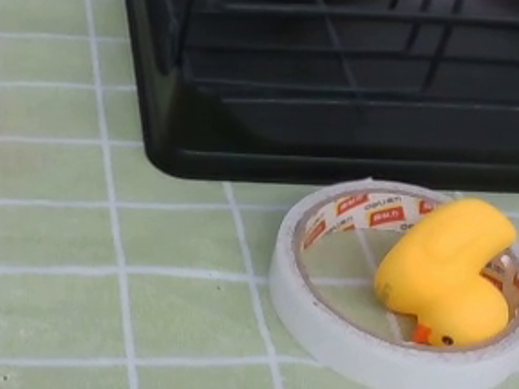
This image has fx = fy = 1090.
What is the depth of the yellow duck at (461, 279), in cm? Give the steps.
True size: about 4.6 cm
Edge pixels: (414, 226), (504, 327)
Size in pixels = sqrt((504 - 414)^2 + (327 - 226)^2) = 135 px
Distance from the camera = focal length * true size / size in pixels = 1090 * 4.6 / 135 = 37.1 cm
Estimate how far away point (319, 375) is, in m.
0.384
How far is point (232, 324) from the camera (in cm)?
40.0
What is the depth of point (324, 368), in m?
0.386
